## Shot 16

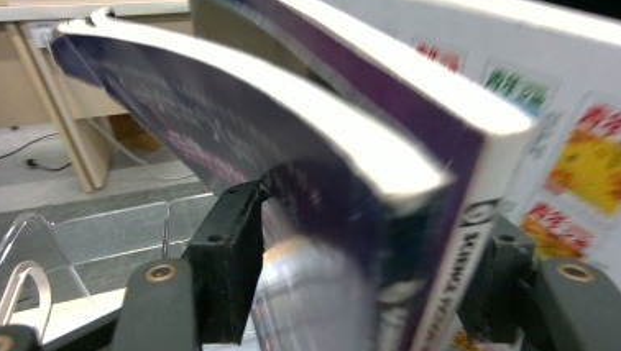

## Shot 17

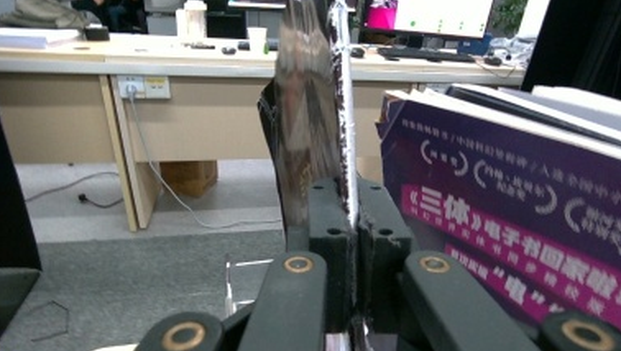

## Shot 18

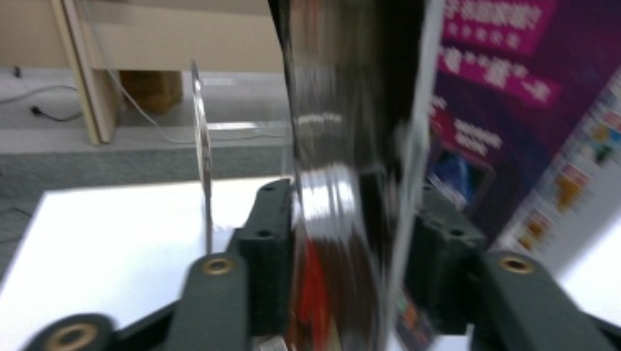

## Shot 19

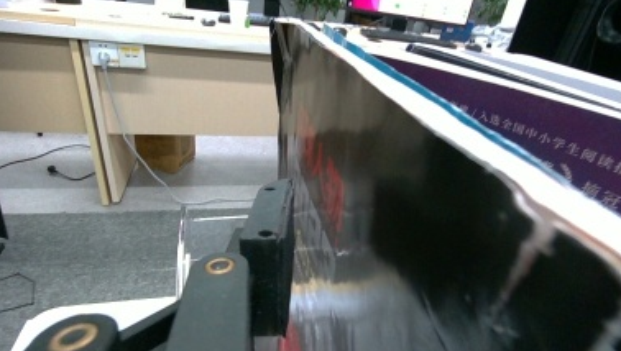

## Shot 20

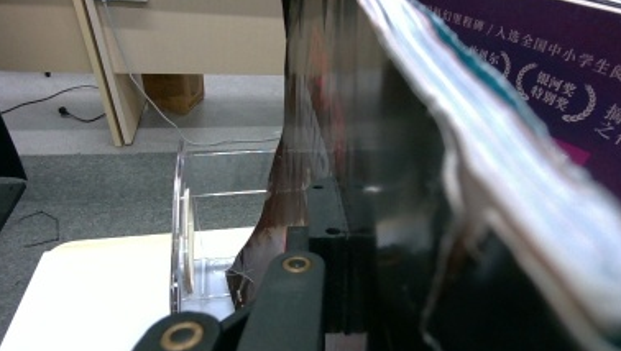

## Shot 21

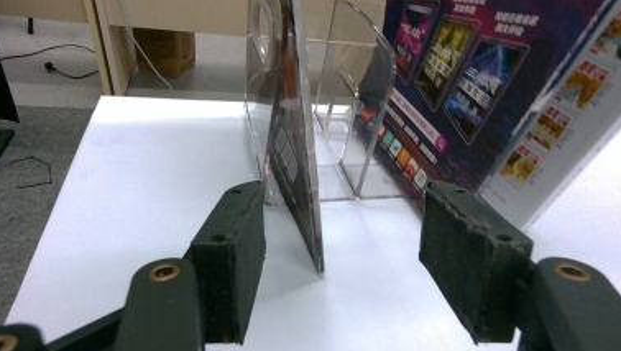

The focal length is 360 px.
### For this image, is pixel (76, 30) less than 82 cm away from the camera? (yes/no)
no

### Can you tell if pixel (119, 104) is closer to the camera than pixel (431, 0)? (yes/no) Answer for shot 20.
no

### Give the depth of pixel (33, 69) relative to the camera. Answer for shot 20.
129.5 cm

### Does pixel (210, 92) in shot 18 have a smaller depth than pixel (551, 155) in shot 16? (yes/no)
no

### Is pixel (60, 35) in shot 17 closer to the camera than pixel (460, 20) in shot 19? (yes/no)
yes

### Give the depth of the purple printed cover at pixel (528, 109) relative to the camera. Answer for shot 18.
16.3 cm

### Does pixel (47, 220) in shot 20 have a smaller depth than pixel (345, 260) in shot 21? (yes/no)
no

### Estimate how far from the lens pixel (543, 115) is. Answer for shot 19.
13.3 cm

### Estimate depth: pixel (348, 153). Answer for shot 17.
8.8 cm

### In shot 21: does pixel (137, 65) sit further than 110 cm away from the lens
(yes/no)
yes

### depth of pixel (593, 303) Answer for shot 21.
5.6 cm

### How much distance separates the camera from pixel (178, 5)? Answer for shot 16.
118.2 cm

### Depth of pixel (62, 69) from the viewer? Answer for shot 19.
123.0 cm

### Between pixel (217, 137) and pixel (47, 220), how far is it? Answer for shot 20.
74.8 cm

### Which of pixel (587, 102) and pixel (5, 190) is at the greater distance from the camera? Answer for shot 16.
pixel (5, 190)

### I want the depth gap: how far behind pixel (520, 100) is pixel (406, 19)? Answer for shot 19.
158.9 cm

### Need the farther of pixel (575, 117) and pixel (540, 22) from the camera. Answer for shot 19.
pixel (540, 22)

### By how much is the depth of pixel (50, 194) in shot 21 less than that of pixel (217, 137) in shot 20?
59.6 cm

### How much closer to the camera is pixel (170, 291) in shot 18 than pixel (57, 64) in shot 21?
142.9 cm

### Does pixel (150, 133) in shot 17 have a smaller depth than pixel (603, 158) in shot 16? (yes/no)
no

